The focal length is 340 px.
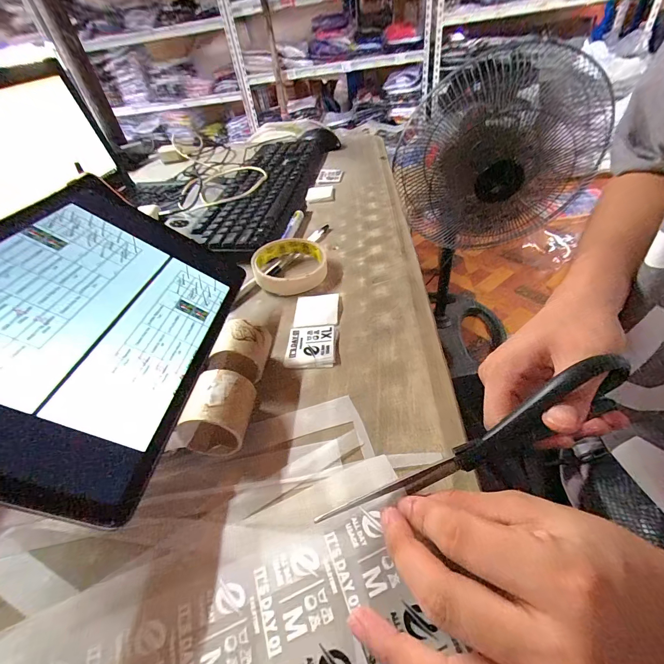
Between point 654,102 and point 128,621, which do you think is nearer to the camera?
point 128,621

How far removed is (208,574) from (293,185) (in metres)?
0.564

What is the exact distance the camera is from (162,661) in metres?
0.159

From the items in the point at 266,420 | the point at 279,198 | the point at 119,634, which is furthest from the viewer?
the point at 279,198

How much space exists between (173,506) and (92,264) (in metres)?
0.184

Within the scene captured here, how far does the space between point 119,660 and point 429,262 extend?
1.892 meters

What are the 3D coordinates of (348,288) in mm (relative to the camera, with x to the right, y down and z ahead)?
(19, -48, 372)

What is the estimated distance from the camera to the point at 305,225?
507mm

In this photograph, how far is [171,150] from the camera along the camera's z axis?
2.649 feet

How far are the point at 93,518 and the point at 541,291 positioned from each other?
1.712m

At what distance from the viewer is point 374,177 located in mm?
627

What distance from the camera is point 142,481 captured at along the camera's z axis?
0.183 metres

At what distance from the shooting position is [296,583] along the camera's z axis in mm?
174

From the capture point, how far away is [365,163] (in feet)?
2.252

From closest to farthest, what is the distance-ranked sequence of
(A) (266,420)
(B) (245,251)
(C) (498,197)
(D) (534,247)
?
(A) (266,420), (B) (245,251), (C) (498,197), (D) (534,247)

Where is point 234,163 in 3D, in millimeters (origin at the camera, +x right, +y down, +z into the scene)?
(-226, -390, 777)

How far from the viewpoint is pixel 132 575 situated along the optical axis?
7.33 inches

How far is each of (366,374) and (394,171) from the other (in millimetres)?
716

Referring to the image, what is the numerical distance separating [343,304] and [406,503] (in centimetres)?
21.3

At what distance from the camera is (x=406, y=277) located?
36.9cm

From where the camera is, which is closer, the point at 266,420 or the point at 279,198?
the point at 266,420

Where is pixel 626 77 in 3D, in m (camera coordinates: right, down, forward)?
(1.712, -1.480, 1.955)
